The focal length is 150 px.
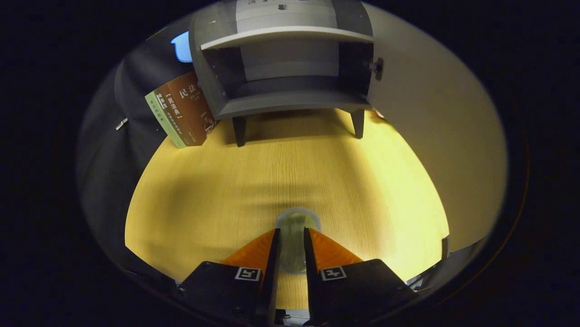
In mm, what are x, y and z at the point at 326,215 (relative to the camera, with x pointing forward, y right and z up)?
(265, 65, -101)

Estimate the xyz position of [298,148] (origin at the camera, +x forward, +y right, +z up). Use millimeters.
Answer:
(380, 16, 61)

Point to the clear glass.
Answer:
(293, 247)

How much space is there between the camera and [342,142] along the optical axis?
39.1 centimetres

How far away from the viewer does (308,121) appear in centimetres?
45.9

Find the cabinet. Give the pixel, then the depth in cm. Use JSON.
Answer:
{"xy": [285, 102], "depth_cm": 31.7}

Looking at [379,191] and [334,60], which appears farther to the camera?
[334,60]

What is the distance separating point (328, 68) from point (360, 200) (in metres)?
0.62

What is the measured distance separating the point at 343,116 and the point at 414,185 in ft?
1.16

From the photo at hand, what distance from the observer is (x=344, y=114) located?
48.9 cm

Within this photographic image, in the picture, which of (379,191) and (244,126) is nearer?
(379,191)

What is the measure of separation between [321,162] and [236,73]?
45.4 cm

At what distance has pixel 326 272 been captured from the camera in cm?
6.4

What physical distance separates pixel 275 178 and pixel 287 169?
0.04m

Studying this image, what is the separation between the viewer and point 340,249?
9.6cm

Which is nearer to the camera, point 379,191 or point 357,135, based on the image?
point 379,191

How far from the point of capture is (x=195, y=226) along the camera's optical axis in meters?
0.25

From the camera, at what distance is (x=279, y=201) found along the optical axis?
0.29 meters

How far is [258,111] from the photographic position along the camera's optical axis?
1.029ft
